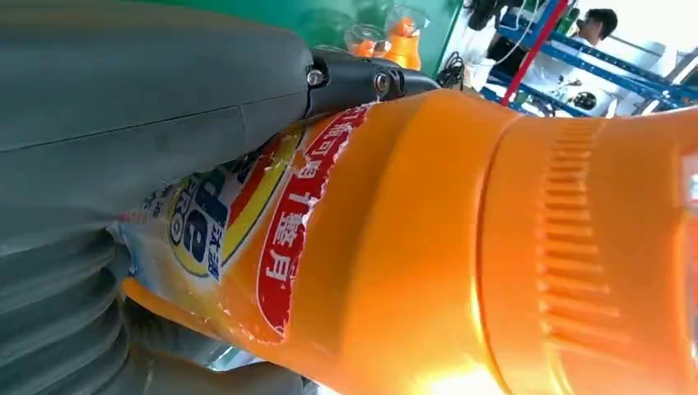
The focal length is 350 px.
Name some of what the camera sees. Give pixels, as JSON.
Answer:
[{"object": "bottle", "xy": [461, 248]}]

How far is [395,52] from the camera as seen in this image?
51.4cm
